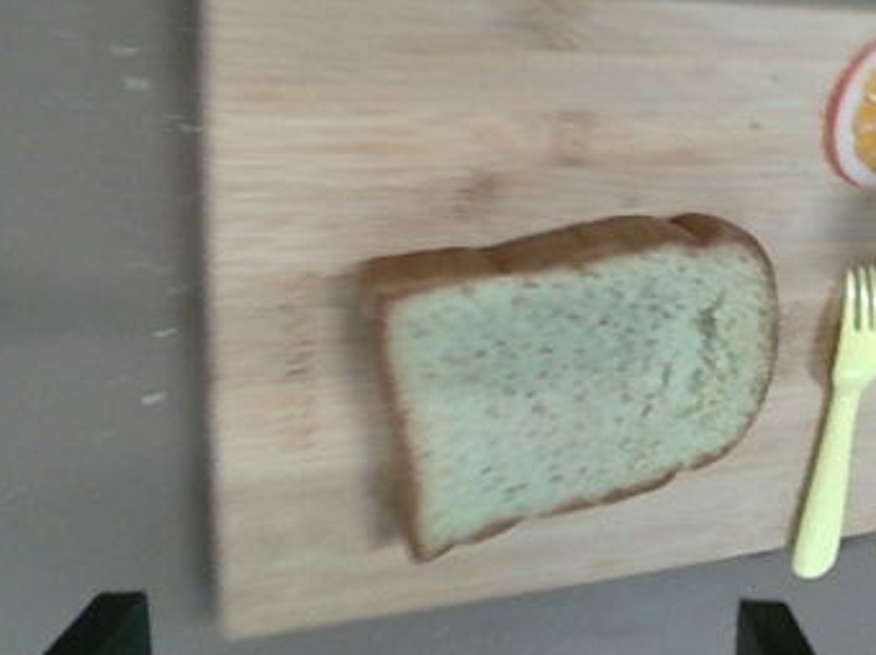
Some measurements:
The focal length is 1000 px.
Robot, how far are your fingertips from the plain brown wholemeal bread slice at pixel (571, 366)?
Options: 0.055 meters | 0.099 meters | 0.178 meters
0.178 meters
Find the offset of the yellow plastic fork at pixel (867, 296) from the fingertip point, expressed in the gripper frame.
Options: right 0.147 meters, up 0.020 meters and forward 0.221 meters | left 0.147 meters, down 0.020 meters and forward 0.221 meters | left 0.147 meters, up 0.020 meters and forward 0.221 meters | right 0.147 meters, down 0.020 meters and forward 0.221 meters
right 0.147 meters, up 0.020 meters and forward 0.221 meters
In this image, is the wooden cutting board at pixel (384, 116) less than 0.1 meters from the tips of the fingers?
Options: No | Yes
No
